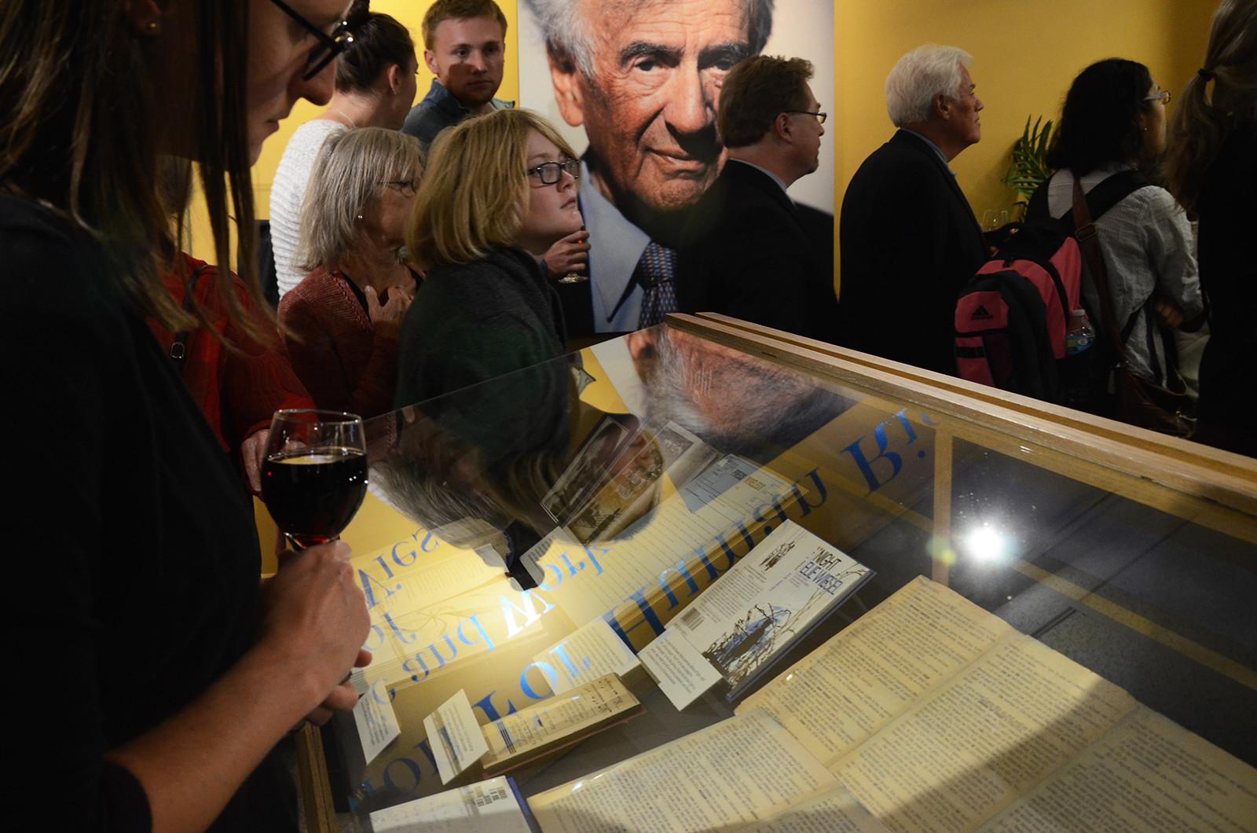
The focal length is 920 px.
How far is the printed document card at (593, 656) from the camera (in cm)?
110.0
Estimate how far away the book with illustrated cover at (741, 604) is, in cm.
106.7
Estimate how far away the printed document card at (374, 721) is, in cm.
107.0
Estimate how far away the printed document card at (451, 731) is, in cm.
101.7
